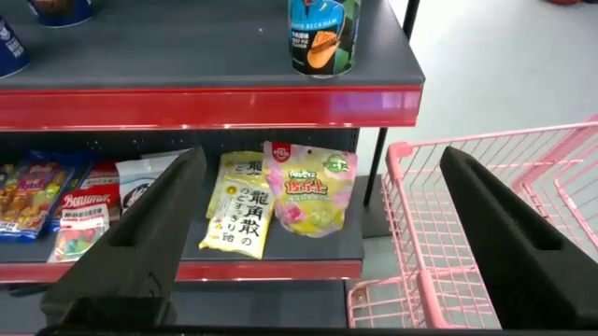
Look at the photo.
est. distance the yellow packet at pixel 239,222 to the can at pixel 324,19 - 47.9 centimetres
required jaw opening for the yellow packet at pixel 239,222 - 11.4 centimetres
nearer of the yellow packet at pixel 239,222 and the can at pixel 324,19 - the can
